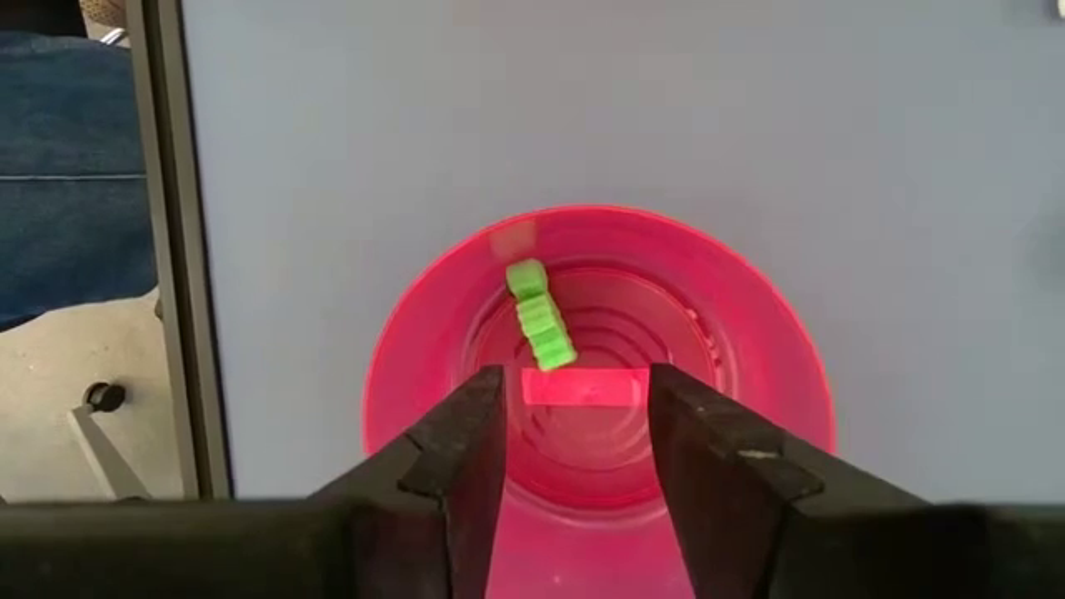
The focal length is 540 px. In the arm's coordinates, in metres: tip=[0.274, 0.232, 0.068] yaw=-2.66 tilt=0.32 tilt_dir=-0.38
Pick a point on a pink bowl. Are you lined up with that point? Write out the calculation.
Pink bowl: pixel (663, 300)
Where the gripper would land: (607, 330)
Offset right in the picture ≈ 0.017 m
Offset up in the picture ≈ 0.010 m
Picture right, in the arm's axes = (cos(yaw), sin(yaw)) = (cos(-2.66), sin(-2.66)) = (-0.886, -0.463)
Picture up, in the arm's axes = (-sin(yaw), cos(yaw)) = (0.463, -0.886)
Move = offset right × picture right + offset up × picture up = 0.017 × (-0.886, -0.463) + 0.010 × (0.463, -0.886) = (-0.010, -0.017) m
Goal = tip + move = (0.274, 0.232) + (-0.010, -0.017) = (0.264, 0.215) m
Distance to move = √((-0.010)² + (-0.017)²) = 0.01972 m
Lined up (within 0.02 m)? 0.01972 < 0.02, so yes
